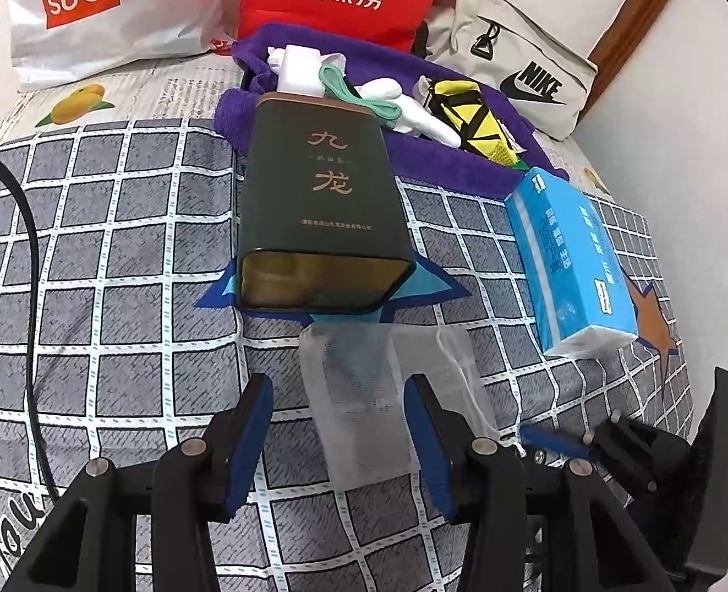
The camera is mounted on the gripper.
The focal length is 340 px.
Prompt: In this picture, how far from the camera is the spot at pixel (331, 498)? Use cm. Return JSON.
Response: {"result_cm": 14.4}

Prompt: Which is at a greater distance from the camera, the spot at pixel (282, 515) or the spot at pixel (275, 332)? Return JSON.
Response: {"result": "spot at pixel (275, 332)"}

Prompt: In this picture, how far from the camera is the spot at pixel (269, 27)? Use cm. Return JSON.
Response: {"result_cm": 28.0}

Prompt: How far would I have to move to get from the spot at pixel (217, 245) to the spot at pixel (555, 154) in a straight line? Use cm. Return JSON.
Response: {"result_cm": 51.0}

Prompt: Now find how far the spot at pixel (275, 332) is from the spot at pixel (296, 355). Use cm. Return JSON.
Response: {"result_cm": 1.7}

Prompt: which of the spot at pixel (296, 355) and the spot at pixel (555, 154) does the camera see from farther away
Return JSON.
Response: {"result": "spot at pixel (555, 154)"}

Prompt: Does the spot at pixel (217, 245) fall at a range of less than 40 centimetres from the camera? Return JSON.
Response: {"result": true}

